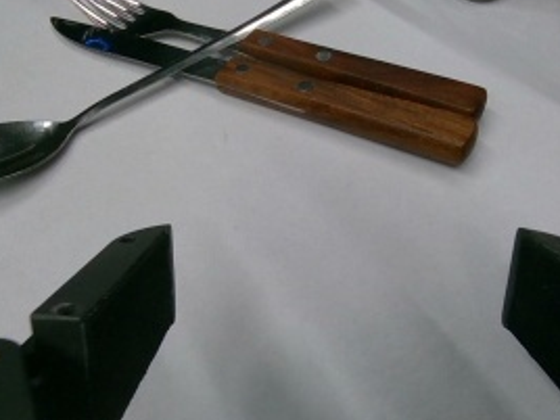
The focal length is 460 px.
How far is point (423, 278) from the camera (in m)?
0.126
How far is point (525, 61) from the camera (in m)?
0.175
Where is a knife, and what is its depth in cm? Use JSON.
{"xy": [418, 128], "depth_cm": 14.7}
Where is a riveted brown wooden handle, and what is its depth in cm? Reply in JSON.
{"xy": [393, 80], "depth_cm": 16.0}
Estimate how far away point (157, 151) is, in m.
0.164
